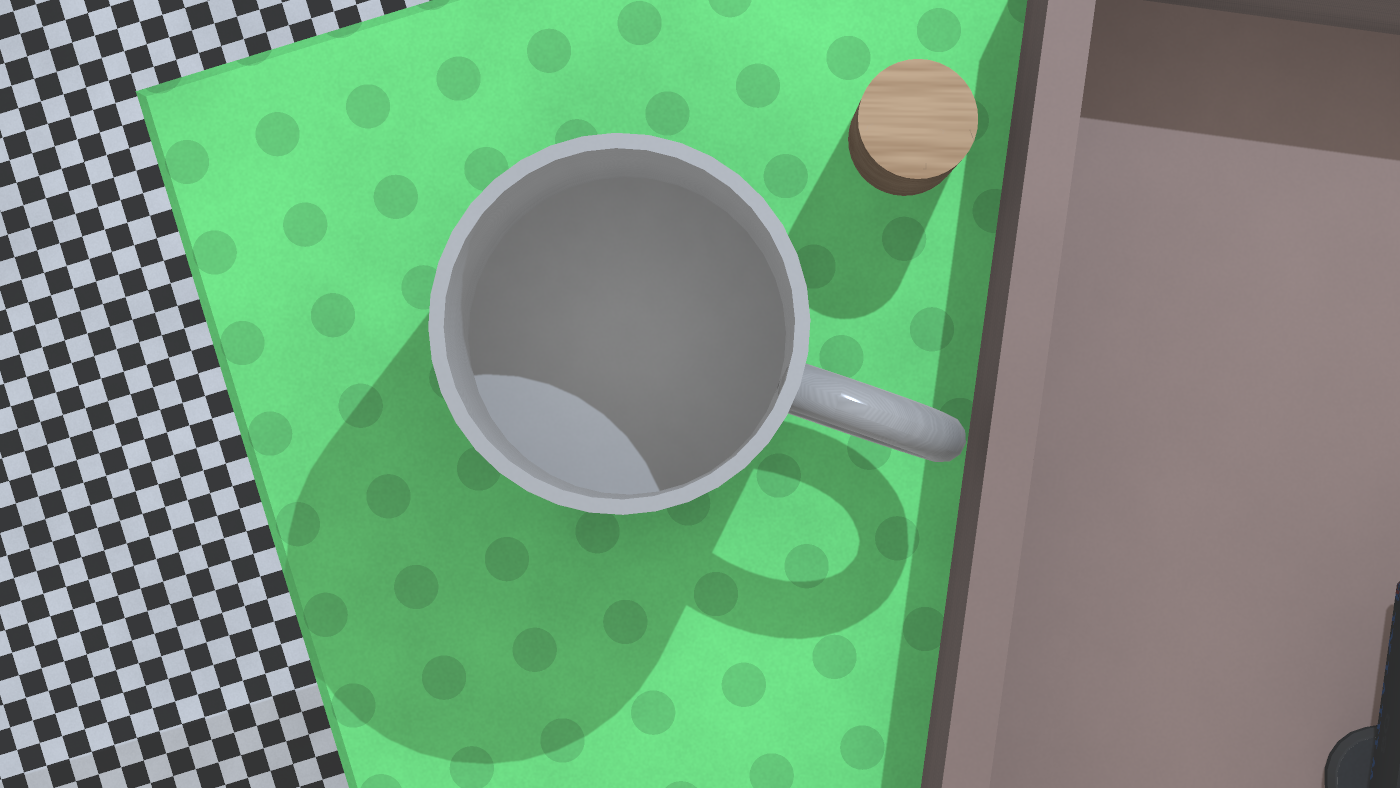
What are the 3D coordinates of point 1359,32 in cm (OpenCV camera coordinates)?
(14.3, -7.8, 102.2)

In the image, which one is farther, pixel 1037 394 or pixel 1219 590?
pixel 1219 590

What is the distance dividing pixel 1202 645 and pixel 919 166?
13.4 cm

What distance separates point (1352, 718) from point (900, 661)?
0.099 metres

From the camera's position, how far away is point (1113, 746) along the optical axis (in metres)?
1.020

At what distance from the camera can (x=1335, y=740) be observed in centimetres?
102.0

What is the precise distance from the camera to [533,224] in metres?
1.021

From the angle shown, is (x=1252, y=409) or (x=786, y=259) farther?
(x=1252, y=409)

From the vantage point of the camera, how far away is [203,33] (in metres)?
1.784

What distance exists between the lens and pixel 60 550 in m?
1.782

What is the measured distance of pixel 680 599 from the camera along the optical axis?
3.359 ft

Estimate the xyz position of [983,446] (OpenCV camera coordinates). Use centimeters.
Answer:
(5.8, 1.1, 96.4)

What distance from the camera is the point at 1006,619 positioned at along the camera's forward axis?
949 mm

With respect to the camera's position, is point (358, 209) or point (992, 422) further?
point (358, 209)

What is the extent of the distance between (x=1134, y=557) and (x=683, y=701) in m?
0.103

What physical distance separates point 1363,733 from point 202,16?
2.843 feet

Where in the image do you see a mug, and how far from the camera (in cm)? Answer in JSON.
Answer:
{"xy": [638, 330], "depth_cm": 102.0}

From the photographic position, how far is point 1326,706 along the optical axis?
1.020 meters
